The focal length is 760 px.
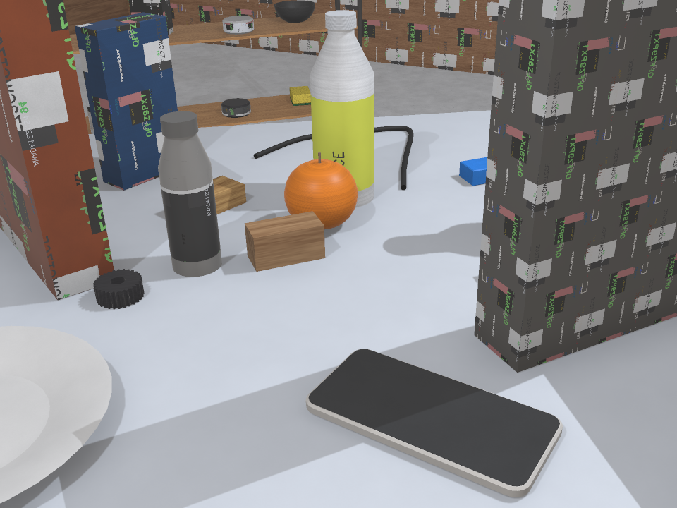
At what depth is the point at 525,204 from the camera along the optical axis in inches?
19.23

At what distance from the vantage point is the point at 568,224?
49.9 cm

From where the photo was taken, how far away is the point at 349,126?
2.460 feet

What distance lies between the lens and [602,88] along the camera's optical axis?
462mm

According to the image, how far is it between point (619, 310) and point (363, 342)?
0.192 m

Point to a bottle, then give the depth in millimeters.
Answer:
[344,103], 738 millimeters

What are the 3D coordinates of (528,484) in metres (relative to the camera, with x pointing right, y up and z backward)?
(0.110, -0.133, -0.439)

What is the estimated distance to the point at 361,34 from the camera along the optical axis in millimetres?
2147

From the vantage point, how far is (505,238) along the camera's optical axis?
51.7 cm

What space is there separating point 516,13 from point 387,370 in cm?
25.1

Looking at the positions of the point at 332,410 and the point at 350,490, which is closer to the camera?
the point at 350,490

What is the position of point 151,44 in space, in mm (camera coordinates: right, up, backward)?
(-201, 226, -818)

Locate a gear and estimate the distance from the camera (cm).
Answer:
(118, 288), 62.7 cm

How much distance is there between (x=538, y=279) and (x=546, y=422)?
0.094 meters

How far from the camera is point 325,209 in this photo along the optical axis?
713 mm

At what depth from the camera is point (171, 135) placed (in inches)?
24.38

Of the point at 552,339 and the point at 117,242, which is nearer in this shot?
the point at 552,339

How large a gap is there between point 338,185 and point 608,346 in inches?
11.13

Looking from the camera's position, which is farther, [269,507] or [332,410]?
[332,410]
